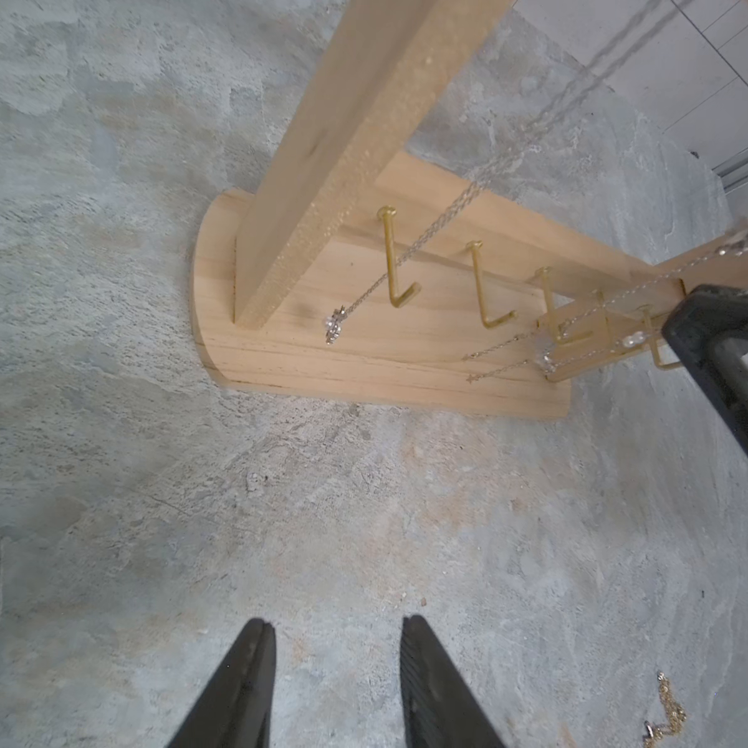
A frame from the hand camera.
How far must the arm move sideways so the gripper is aligned with the jewelry display stand at 341,363? Report lengths in centimetres. -> Measured left/right from the fingertips, the jewelry display stand at 341,363 sits 0.1 centimetres to the right.
How far up or down in the gripper frame must the TCP shift to be aligned with the jewelry display stand at 341,363? Report lengths in centimetres. -> In the tool frame, the up-or-down offset from the tool line to the jewelry display stand at 341,363 is 0.7 centimetres up.
What depth does the camera see the jewelry display stand at 341,363 at? Report lengths in centimetres. -> The distance from the camera to the jewelry display stand at 341,363 is 20.5 centimetres.
